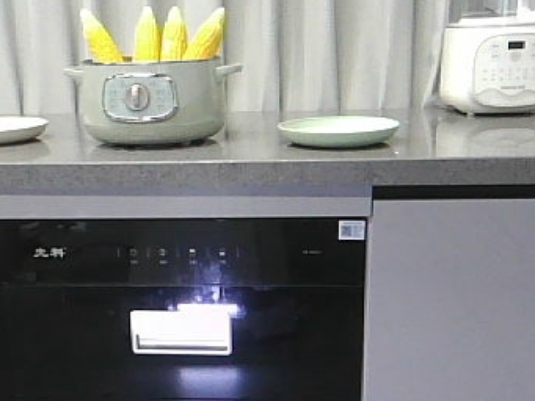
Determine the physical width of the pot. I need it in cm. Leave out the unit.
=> 12
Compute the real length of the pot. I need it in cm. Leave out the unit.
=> 24
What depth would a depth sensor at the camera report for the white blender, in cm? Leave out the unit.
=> 143
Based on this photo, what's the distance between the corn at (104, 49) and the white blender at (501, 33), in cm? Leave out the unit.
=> 72
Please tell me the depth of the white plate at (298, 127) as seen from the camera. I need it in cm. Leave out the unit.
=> 131
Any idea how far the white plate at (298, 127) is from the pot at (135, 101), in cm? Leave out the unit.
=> 28
